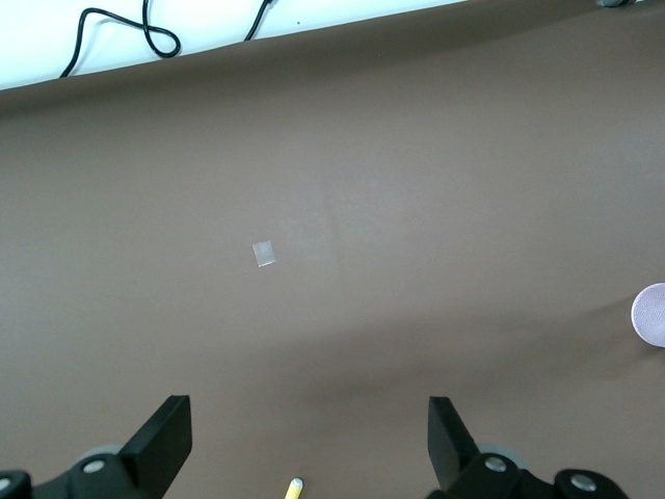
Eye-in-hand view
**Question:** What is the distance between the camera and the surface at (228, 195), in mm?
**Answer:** About 529 mm

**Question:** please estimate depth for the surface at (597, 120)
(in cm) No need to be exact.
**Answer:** About 52 cm

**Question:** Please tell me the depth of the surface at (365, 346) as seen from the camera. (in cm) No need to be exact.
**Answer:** About 52 cm

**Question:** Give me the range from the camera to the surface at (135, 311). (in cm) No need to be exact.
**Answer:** About 53 cm

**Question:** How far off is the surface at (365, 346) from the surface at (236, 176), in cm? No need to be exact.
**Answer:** About 28 cm

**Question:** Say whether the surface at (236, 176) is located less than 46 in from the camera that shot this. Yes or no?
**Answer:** Yes

